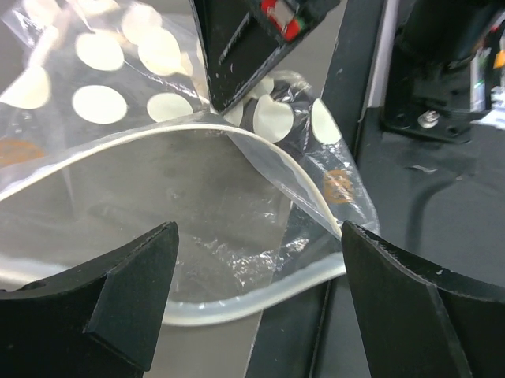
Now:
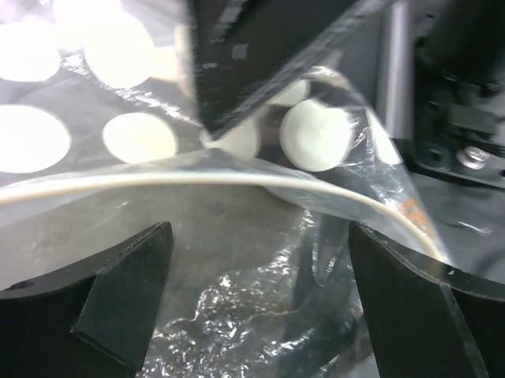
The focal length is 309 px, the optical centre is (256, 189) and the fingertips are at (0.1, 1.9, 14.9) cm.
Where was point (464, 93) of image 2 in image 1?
[430, 71]
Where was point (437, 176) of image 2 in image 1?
[402, 133]
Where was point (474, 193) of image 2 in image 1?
[429, 145]
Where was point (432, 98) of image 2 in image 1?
[407, 75]
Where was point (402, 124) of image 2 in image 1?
[380, 95]
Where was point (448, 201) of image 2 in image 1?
[408, 151]
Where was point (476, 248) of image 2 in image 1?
[423, 182]
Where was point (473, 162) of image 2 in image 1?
[427, 123]
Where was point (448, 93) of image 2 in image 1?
[420, 71]
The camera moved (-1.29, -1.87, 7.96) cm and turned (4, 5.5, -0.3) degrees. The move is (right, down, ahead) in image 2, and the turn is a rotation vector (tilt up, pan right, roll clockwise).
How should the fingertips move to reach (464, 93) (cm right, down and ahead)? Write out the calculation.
Match in image 1: (430, 71)
Lens distortion: small
With the camera's turn undone = (430, 71) rotated by (-4, -5.5, 0.3) degrees = (390, 101)
Disparity in x = 390 - 464 = -74 px
Pixels from centre = 390 - 256 = 134 px
Depth = (focal length * move right - pixels from centre * move ahead) / disparity = (309 * (-1.29) - 134 * 7.96) / (-74) = (-398.61 - 1066.64) / (-74) = -1465.25 / (-74) = 19.8 cm
Right of the camera: about 13.5 cm
Down from the camera: about -6.3 cm
From the fingertips = (right, down, depth) - fingertips = (13.5, -6.3, 19.8) - (0.1, 1.9, 14.9) = (13.4, -8.2, 4.9) cm
Between the fingers? no
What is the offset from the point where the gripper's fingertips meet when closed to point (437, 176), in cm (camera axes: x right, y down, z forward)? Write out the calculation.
Match in image 1: (402, 133)
Lens distortion: small
With the camera's turn undone = (402, 133) rotated by (-4, -5.5, 0.3) degrees = (366, 157)
Disparity in x = 366 - 437 = -71 px
Pixels from centre = 366 - 256 = 110 px
Depth = (focal length * move right - pixels from centre * move ahead) / disparity = (309 * (-1.29) - 110 * 7.96) / (-71) = (-398.61 - 875.6) / (-71) = -1274.21 / (-71) = 17.9 cm
Right of the camera: about 10.6 cm
Down from the camera: about -0.8 cm
From the fingertips = (right, down, depth) - fingertips = (10.6, -0.8, 17.9) - (0.1, 1.9, 14.9) = (10.5, -2.7, 3.0) cm
Between the fingers? no
